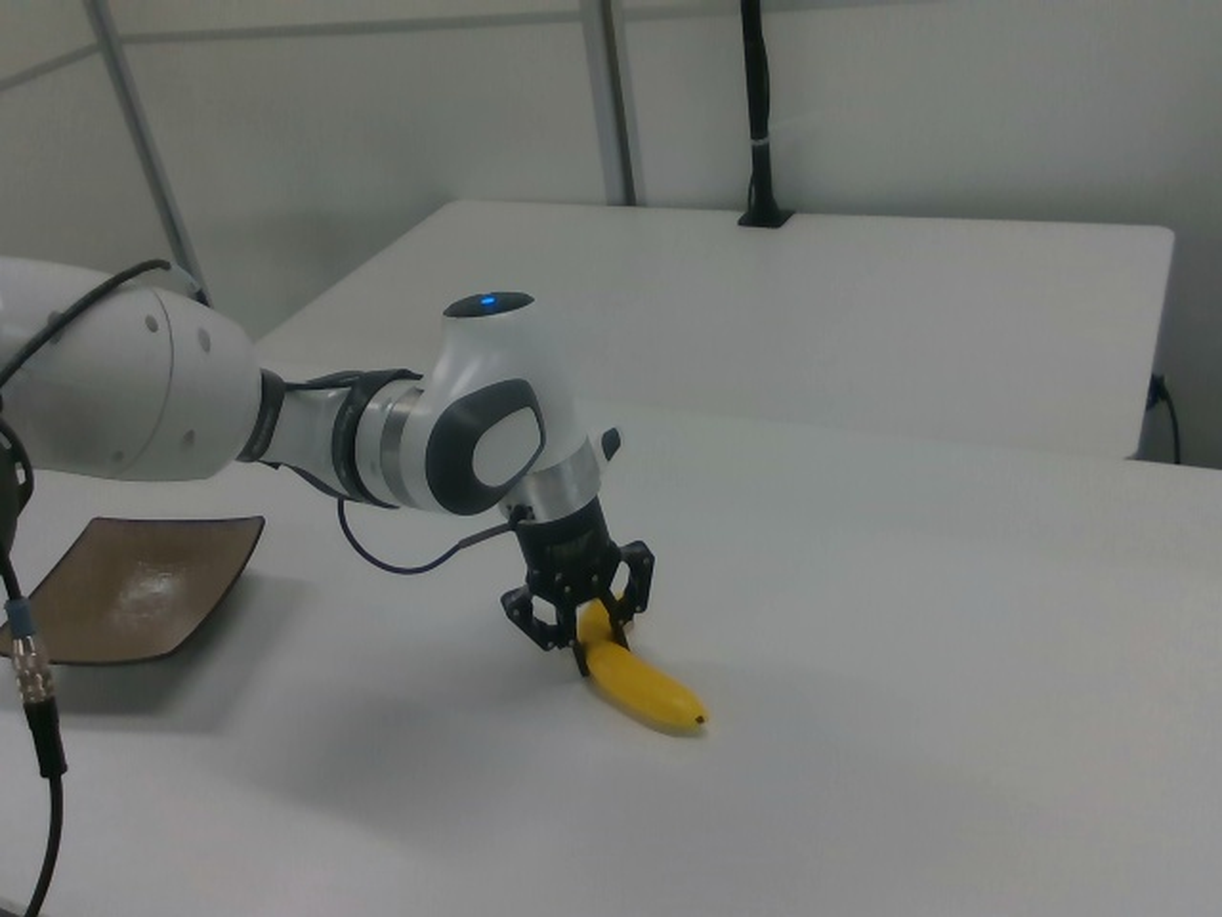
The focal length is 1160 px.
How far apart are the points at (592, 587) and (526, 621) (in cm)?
6.4
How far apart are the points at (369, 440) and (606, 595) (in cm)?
27.0
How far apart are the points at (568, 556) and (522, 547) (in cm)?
4.2
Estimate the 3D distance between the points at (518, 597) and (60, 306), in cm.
49.2
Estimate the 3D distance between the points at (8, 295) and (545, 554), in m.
0.48
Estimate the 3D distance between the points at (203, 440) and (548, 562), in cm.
36.8
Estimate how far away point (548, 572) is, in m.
0.95
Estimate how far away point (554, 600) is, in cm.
98.2
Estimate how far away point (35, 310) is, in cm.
55.7
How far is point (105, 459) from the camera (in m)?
0.60
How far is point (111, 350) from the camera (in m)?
0.58
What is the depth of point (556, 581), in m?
0.97
